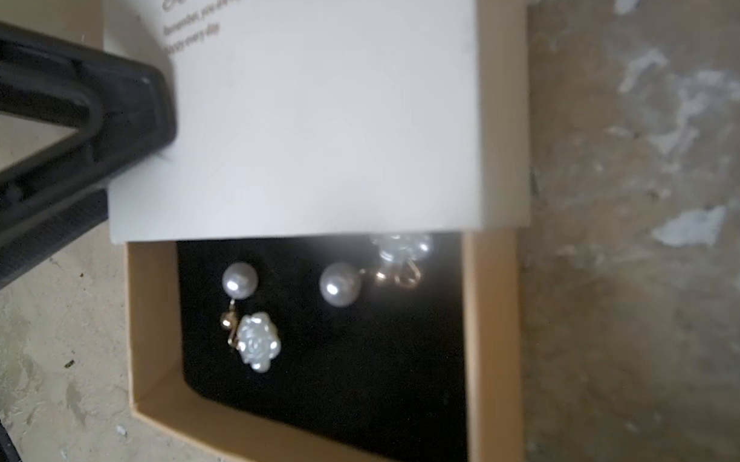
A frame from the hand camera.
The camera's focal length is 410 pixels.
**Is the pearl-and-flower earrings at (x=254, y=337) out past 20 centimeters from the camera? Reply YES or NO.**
NO

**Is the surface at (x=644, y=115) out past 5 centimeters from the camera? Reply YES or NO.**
YES

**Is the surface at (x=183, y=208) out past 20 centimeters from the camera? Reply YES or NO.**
NO

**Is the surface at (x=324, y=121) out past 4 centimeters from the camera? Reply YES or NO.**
YES

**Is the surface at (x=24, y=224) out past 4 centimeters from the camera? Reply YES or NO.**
YES

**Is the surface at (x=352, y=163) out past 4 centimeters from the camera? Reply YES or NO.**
YES

